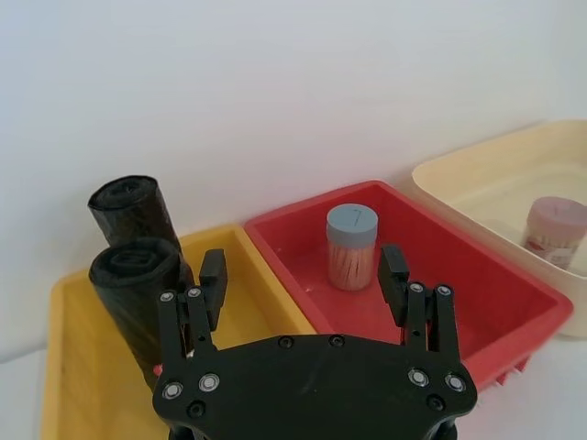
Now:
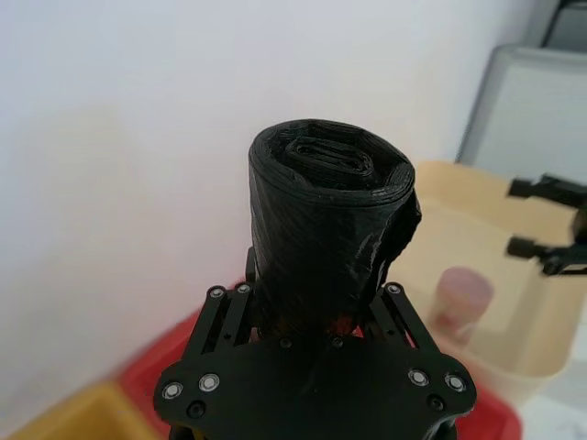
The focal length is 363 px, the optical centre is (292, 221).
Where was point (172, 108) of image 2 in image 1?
[295, 27]
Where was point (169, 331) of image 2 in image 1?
[281, 206]
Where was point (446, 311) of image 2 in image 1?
[533, 235]
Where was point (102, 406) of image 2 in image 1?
[231, 236]
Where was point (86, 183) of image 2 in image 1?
[237, 71]
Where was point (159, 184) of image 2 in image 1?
[282, 82]
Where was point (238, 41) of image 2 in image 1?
out of view
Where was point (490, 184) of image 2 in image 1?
out of view
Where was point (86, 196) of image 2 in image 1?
[236, 79]
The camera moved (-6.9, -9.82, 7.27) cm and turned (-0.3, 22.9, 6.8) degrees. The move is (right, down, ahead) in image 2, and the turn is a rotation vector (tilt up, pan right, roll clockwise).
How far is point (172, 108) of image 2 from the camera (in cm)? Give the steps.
Same point in image 1: (295, 27)
Lens distortion: small
With the camera's turn undone = (295, 27) rotated by (0.3, -22.9, -6.8) degrees = (116, 16)
Parallax in y = 16 - 108 = -92 px
Pixels from centre = 16 - 221 = -205 px
Depth = (focal length × move down - pixels from centre × move ahead) / parallax = (363 × (-9.82) - (-205) × 7.27) / (-92) = (-3564.66 - (-1490.35)) / (-92) = -2074.31 / (-92) = 22.5 cm
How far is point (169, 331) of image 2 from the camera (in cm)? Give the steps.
Same point in image 1: (281, 206)
Lens distortion: small
With the camera's turn undone = (281, 206) rotated by (0.3, -22.9, -6.8) degrees = (124, 213)
Parallax in y = 213 - 331 = -118 px
Pixels from centre = 213 - 221 = -8 px
Depth = (focal length × move down - pixels from centre × move ahead) / parallax = (363 × (-9.82) - (-8) × 7.27) / (-118) = (-3564.66 - (-58.16)) / (-118) = -3506.5 / (-118) = 29.7 cm
